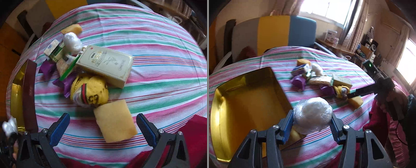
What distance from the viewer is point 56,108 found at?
17.2 centimetres

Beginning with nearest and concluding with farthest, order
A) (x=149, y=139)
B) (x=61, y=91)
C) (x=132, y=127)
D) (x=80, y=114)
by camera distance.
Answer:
(x=149, y=139), (x=132, y=127), (x=80, y=114), (x=61, y=91)

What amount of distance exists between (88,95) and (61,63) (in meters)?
0.117

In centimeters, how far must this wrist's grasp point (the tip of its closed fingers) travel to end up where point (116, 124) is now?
2.9

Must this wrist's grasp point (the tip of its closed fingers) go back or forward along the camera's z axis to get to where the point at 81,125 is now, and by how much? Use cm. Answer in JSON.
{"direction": "forward", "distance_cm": 2.3}

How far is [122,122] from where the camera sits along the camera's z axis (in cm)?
11.5

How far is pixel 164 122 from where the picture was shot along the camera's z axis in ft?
0.391

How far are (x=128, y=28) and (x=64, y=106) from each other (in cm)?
29.0

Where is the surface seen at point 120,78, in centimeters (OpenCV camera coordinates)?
(2.6, -1.8, 12.0)

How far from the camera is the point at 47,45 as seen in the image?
0.249m

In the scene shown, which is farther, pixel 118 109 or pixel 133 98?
pixel 133 98

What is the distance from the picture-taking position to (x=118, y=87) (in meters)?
0.155

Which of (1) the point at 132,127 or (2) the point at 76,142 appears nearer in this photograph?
(1) the point at 132,127

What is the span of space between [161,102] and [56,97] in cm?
24.4

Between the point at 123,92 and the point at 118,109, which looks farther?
the point at 123,92

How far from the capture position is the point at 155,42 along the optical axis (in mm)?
162

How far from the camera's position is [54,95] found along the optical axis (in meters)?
0.182

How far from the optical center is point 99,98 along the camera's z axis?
13.1cm

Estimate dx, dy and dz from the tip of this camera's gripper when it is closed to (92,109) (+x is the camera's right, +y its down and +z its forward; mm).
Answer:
(-22, 0, 27)

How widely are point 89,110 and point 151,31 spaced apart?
0.300 metres

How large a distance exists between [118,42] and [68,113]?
8.47 inches

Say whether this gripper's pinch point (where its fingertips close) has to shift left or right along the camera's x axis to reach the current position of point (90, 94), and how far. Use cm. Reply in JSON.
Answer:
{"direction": "left", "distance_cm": 2.1}

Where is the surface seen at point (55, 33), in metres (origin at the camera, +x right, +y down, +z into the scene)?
(-0.234, -0.282, 0.261)

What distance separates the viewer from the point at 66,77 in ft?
0.523

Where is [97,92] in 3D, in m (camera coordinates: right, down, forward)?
(-0.009, 0.004, 0.129)

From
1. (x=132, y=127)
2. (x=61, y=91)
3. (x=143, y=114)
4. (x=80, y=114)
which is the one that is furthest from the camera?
(x=61, y=91)
